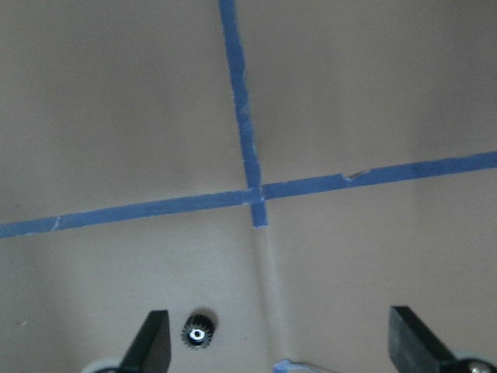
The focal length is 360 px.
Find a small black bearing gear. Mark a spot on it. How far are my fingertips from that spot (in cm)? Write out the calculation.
Where the fingertips would meet: at (277, 319), depth ≈ 16.0 cm
Small black bearing gear: at (197, 333), depth ≈ 25.2 cm
Ahead = object depth - fingertip depth = 25.2 - 16.0 = 9.2 cm
Right of the fingertips ≈ -5.0 cm
Down from the fingertips ≈ 4.5 cm
Distance = √(ahead² + right² + down²) = √(9.2² + (-5.0)² + 4.5²) = 11.4 cm
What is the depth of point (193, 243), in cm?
24.1
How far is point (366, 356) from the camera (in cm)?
24.9
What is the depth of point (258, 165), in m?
0.22
